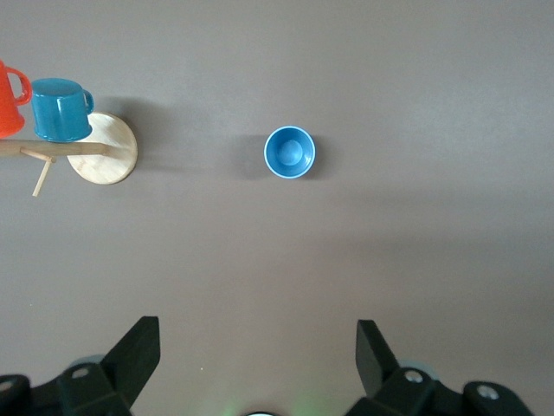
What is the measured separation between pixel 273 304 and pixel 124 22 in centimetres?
58.5

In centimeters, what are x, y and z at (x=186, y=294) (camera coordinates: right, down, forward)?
(-18.7, 16.5, 67.2)

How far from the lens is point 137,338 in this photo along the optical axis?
0.13 meters

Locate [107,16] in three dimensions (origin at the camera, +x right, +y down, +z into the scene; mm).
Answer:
(-300, -342, 581)

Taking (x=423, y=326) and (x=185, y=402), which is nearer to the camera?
(x=423, y=326)

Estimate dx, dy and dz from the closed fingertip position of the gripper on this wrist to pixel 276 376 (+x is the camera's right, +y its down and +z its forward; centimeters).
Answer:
(0.4, 28.3, 53.6)

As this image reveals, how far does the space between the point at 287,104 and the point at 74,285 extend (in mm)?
555

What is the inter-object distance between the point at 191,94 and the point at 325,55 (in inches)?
9.67

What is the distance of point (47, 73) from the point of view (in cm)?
60.1

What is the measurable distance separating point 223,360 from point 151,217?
1.089 ft

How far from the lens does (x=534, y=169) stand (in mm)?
611

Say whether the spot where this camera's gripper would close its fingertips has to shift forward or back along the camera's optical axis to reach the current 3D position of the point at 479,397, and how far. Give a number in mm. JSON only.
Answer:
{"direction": "back", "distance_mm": 69}

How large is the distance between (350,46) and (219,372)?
0.68m

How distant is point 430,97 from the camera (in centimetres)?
59.3

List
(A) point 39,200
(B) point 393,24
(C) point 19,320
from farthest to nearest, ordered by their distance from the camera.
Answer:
1. (C) point 19,320
2. (A) point 39,200
3. (B) point 393,24

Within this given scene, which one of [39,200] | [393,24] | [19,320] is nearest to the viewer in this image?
[393,24]

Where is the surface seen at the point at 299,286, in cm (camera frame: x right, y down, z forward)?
(3.8, 14.7, 66.3)

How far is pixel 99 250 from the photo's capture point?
2.162 ft

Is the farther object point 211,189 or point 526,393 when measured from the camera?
point 526,393

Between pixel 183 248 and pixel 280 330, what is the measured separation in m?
0.26

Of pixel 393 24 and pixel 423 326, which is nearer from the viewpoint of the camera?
pixel 393 24

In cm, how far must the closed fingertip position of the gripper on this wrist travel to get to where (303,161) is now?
45.8

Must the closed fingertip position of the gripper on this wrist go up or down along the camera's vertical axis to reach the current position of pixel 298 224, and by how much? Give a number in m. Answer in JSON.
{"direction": "up", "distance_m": 0.037}

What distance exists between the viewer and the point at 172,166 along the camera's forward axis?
0.63 m

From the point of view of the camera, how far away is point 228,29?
58.0cm

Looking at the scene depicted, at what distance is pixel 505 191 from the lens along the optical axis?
620mm

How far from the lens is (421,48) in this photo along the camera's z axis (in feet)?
1.90
